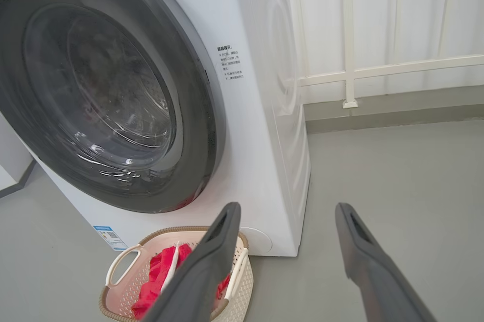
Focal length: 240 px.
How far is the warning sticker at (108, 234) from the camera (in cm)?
74.9
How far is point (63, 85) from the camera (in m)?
0.491
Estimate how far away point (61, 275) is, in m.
0.777
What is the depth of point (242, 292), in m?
0.507
